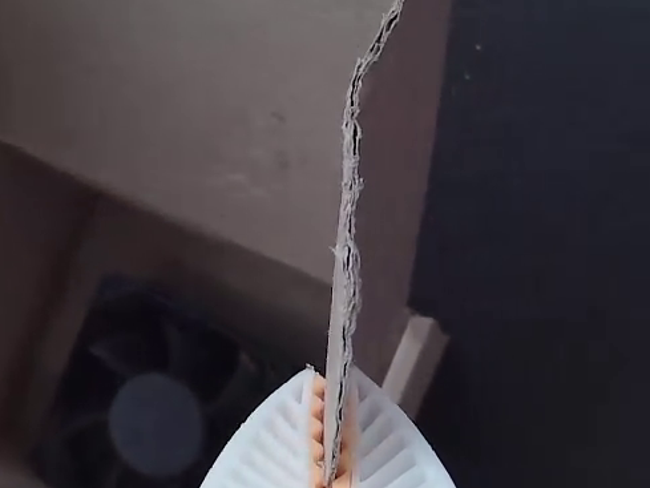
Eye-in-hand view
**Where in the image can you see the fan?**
x=150, y=416

